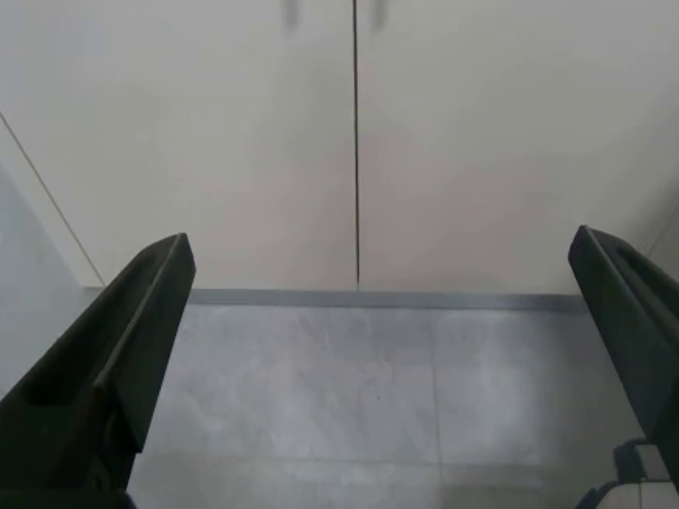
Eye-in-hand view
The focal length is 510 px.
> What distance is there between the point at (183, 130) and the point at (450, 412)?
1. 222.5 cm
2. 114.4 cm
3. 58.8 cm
3
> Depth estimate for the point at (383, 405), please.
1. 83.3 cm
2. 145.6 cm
1
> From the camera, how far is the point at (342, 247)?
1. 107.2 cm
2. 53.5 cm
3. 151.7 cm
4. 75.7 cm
4
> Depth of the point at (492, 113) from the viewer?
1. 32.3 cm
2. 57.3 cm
2
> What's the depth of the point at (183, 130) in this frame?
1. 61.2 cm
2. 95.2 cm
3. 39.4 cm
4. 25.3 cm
1
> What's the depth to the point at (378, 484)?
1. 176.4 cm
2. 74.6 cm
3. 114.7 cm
2
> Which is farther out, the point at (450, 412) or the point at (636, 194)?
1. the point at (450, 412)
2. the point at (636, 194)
1
